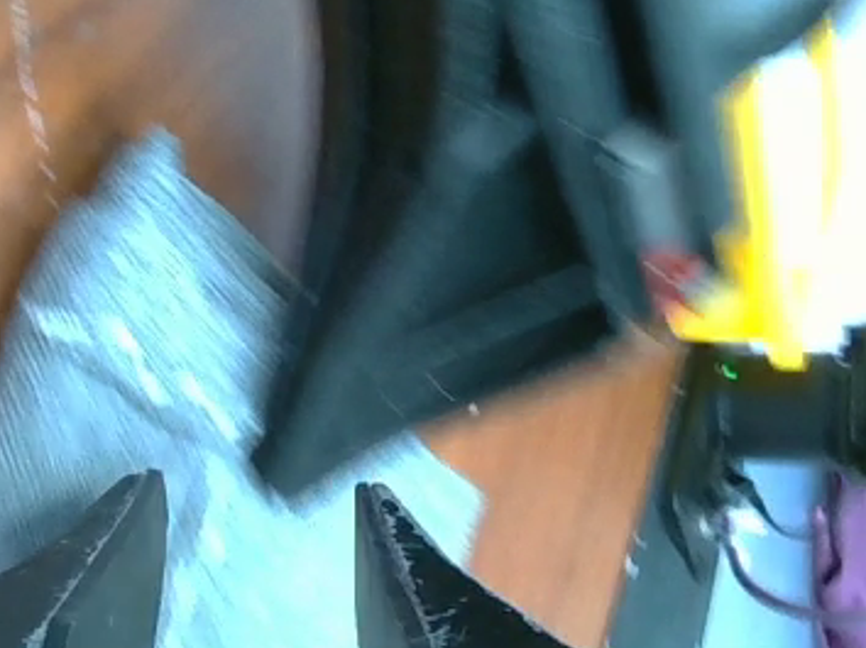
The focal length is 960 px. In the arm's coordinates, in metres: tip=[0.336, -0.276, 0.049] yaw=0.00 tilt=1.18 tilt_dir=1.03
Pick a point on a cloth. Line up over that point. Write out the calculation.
Cloth: at (138, 346)
Where the gripper would land: (76, 484)
Gap right in the image ~ 0.008 m
Gap up in the image ~ 0.026 m
Image right, in the arm's axes = (cos(yaw), sin(yaw)) = (cos(0.00), sin(0.00)) = (1.000, 0.000)
Image up, in the arm's axes = (-sin(yaw), cos(yaw)) = (0.000, 1.000)
Move = gap right * image right + gap up * image up = 0.008 * (1.000, 0.000) + 0.026 * (0.000, 1.000) = (0.008, 0.026) m
Target = tip + move = (0.336, -0.276) + (0.008, 0.026) = (0.344, -0.250) m
Length of the move = sqrt(0.008**2 + 0.026**2) = 0.027 m
Lined up before moving (within 0.02 m)? 0.027 >= 0.02, so no
